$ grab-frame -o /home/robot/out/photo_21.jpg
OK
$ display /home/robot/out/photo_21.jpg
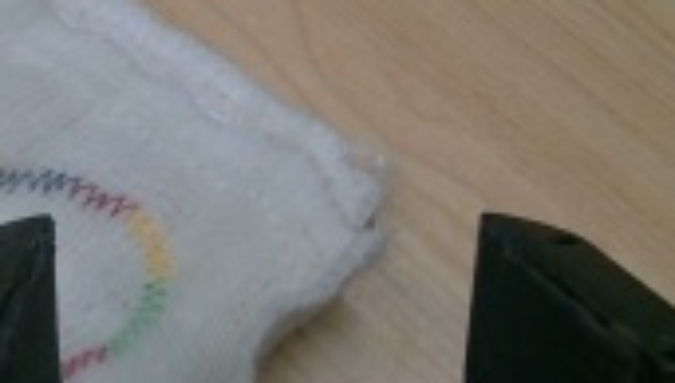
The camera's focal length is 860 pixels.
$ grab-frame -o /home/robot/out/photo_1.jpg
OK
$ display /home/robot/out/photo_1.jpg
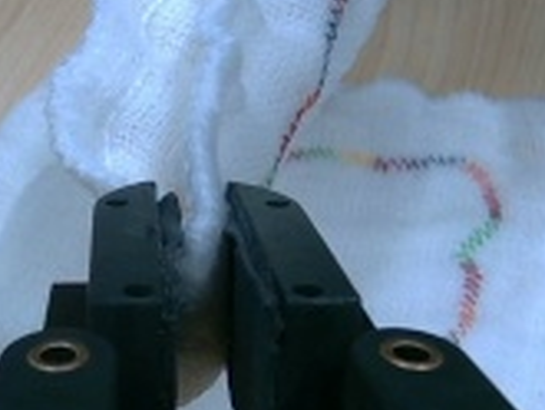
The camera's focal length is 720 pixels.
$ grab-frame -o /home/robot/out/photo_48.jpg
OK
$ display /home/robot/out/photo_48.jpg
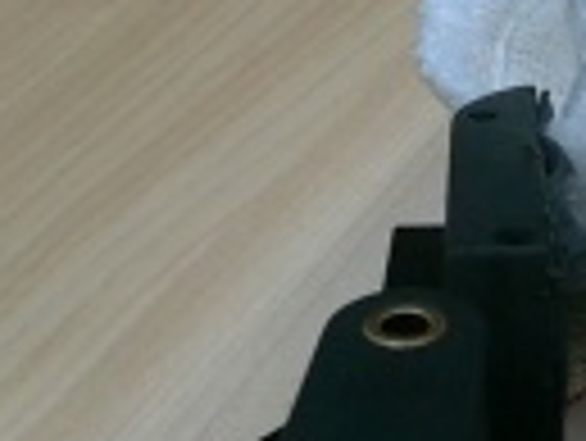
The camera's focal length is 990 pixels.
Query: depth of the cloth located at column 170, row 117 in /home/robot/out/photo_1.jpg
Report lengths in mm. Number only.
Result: 105
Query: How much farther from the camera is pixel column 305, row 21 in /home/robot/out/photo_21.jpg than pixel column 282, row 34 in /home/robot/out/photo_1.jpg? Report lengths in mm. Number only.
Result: 53
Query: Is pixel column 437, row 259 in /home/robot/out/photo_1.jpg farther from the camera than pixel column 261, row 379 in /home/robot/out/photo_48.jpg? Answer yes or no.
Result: No.
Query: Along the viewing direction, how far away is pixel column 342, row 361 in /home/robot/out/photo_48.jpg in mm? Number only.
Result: 70
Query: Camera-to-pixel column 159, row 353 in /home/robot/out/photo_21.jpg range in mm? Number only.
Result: 120
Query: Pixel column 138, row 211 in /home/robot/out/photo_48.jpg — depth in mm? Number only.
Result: 269
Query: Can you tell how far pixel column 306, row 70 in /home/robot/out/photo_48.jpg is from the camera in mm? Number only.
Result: 280
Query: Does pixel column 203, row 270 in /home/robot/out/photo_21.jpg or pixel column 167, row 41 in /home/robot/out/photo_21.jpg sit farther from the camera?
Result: pixel column 167, row 41 in /home/robot/out/photo_21.jpg
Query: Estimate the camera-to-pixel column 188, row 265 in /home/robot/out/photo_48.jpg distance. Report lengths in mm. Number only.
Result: 256
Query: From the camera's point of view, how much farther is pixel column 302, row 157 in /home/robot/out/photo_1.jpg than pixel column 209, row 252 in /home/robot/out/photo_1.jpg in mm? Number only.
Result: 120
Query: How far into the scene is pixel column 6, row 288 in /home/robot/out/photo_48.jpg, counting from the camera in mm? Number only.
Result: 266
